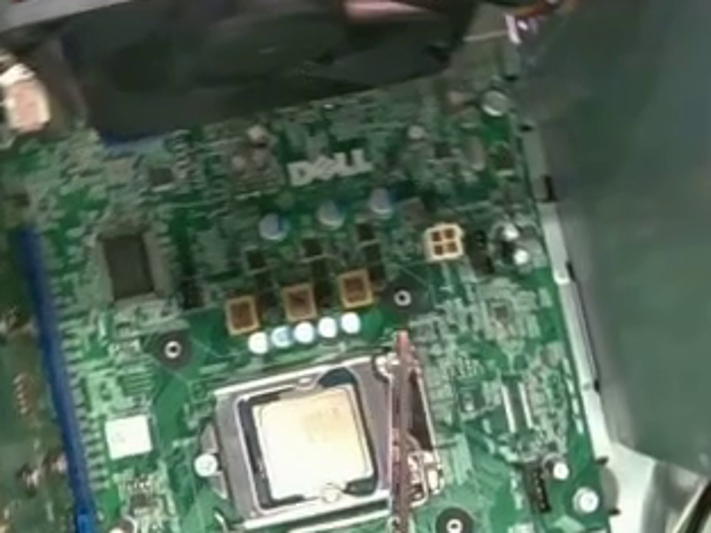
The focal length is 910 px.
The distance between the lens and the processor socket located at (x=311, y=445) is 282 mm.
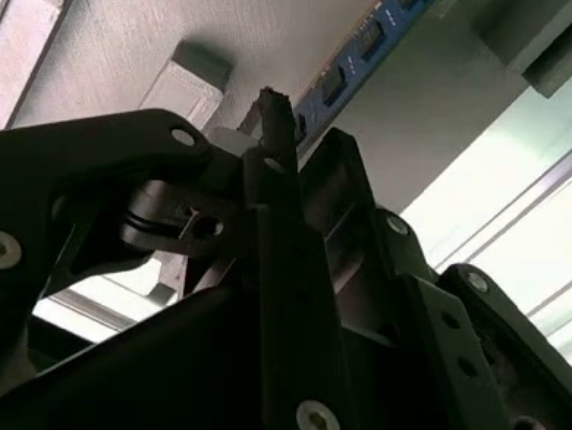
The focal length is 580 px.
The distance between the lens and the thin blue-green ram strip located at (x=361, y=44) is 145 mm.
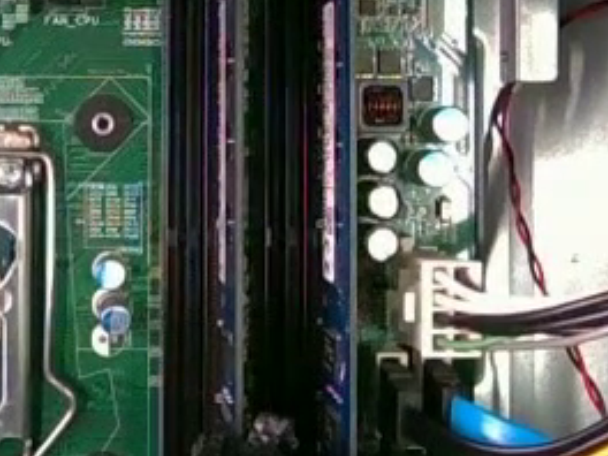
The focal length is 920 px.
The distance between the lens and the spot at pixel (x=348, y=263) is 180 mm.
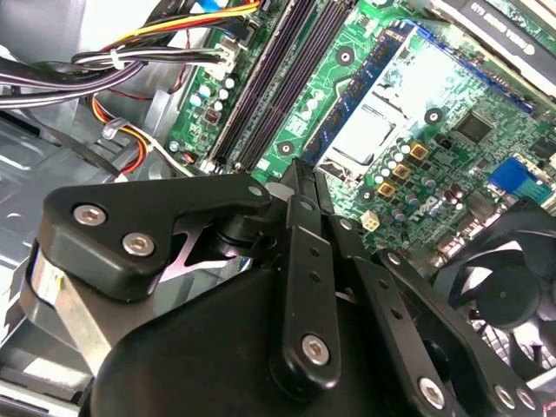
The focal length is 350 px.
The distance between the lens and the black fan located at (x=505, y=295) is 192 mm.
